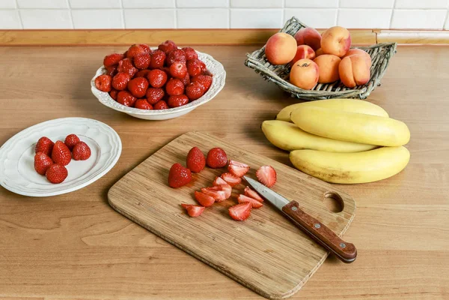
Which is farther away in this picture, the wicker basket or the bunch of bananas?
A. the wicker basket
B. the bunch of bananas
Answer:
A.
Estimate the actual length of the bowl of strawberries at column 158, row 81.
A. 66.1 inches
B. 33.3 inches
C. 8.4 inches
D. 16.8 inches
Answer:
C.
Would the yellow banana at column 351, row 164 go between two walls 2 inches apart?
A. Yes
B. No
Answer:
A.
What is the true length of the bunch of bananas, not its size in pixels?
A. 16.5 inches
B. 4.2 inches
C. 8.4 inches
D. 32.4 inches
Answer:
C.
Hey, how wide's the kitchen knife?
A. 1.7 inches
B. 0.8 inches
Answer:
B.
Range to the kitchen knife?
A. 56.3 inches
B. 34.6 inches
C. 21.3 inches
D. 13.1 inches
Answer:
B.
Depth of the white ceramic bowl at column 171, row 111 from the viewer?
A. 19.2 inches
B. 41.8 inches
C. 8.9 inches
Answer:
B.
